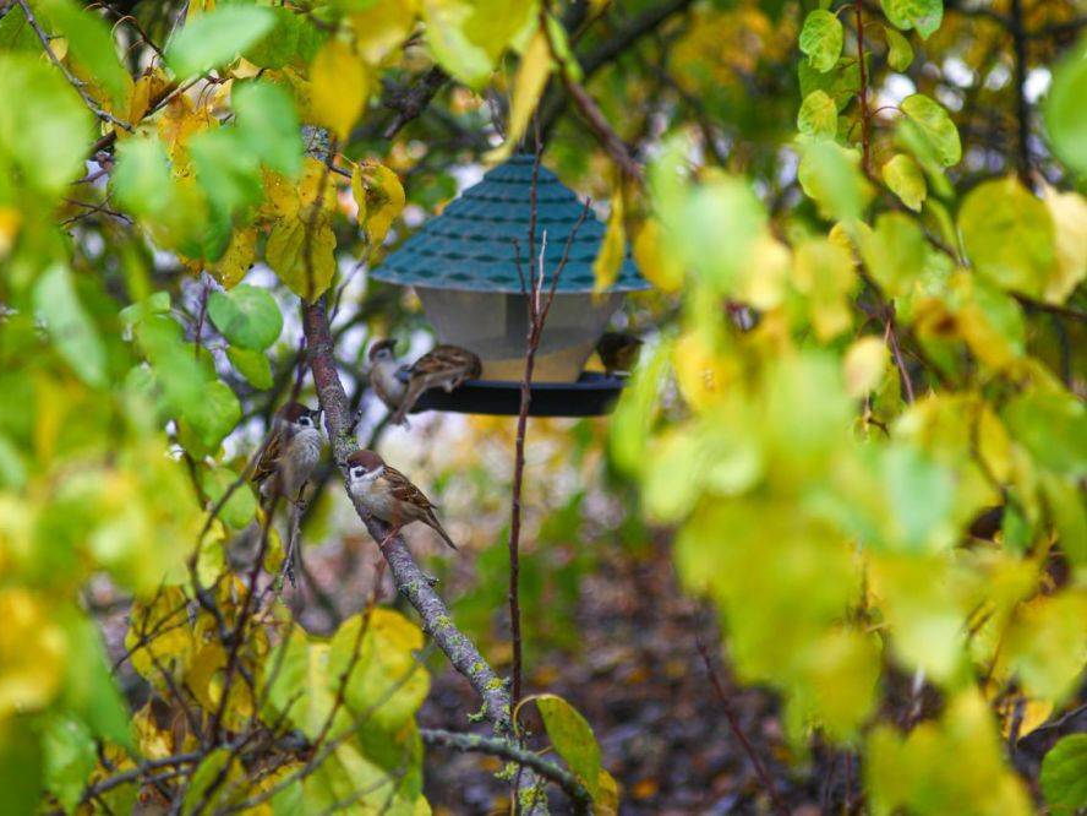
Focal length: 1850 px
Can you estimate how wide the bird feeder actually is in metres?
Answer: 0.25 meters
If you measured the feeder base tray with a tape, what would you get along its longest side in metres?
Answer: 0.21 meters
